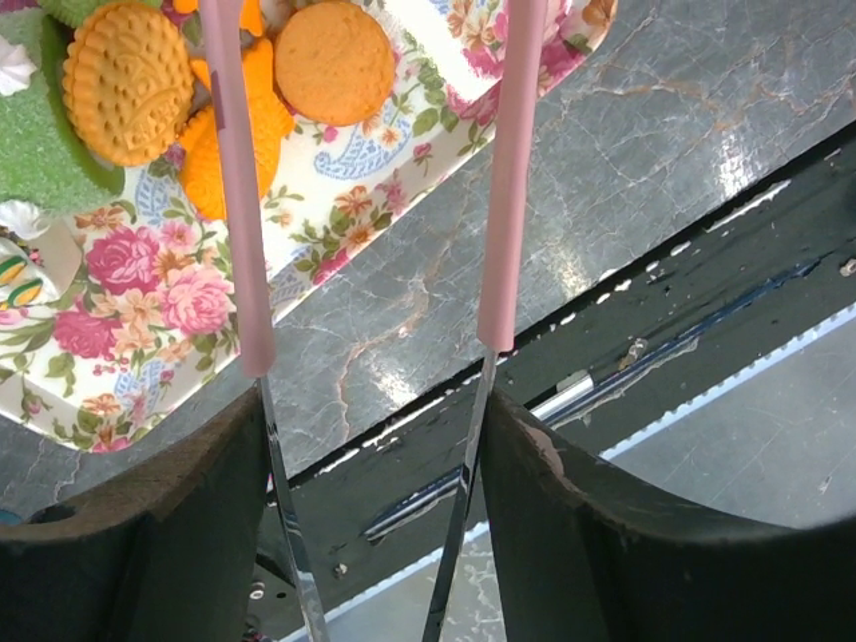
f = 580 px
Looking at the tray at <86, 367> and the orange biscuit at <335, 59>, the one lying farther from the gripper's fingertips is the tray.
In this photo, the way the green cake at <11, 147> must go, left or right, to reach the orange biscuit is right.
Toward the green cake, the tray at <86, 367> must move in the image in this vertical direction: up.
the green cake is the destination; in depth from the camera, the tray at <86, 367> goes closer
